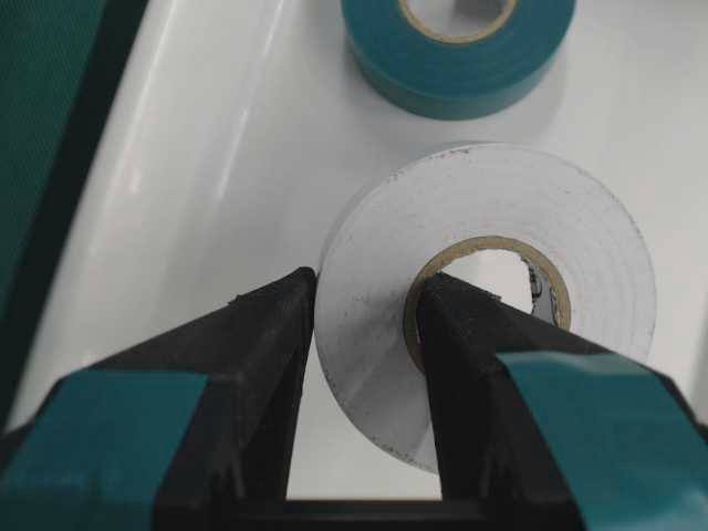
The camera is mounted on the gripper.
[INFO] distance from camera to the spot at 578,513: 65mm
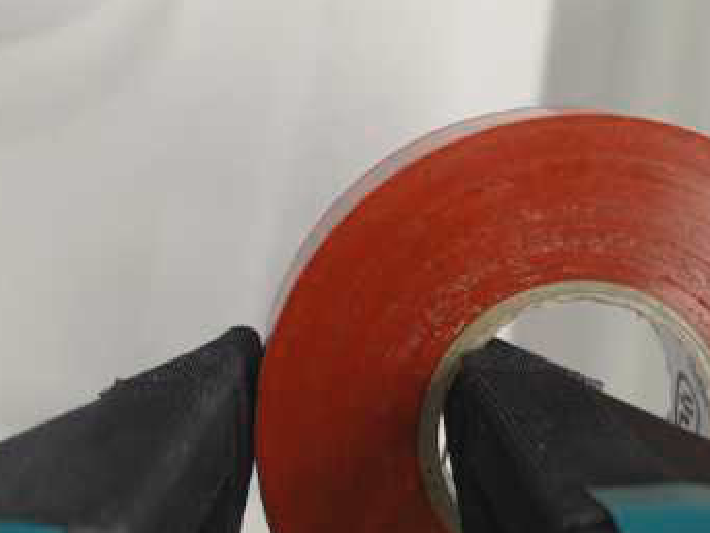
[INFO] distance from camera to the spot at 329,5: 249mm
